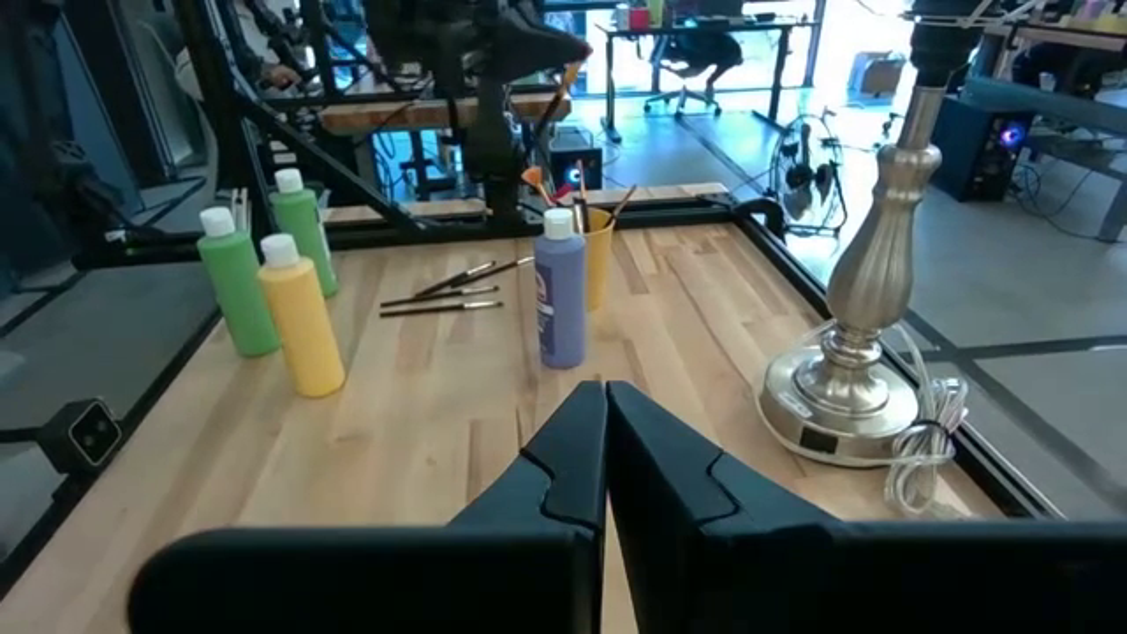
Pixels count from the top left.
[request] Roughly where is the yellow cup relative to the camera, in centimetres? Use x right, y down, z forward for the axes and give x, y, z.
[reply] [4.4, -8.7, 64.0]
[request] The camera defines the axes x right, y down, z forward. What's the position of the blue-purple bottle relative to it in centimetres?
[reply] [-0.1, -6.1, 53.2]
